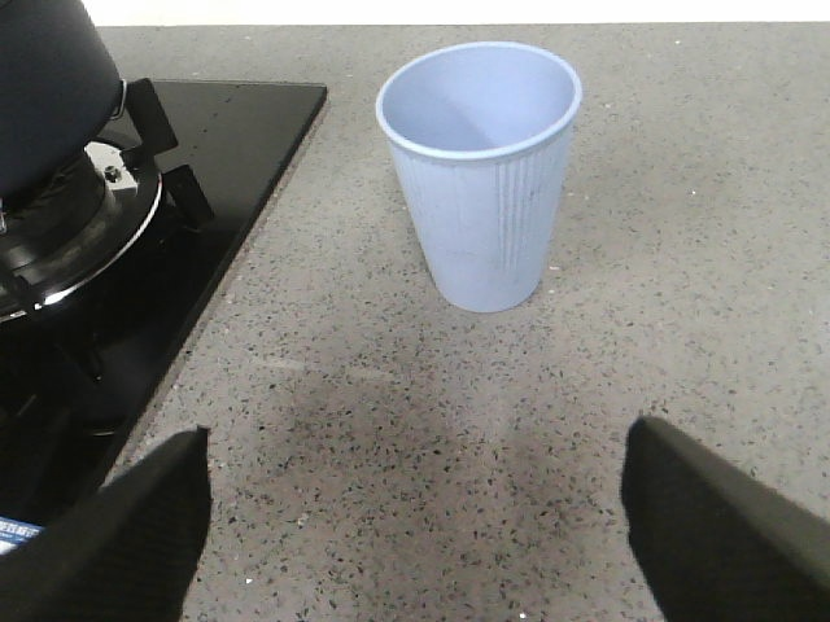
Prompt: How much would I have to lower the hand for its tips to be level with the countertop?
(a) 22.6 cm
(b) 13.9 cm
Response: b

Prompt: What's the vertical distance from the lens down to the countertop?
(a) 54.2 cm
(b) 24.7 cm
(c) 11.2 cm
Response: b

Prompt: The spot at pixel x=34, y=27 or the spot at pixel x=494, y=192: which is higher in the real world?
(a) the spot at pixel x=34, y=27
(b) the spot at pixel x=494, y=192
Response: a

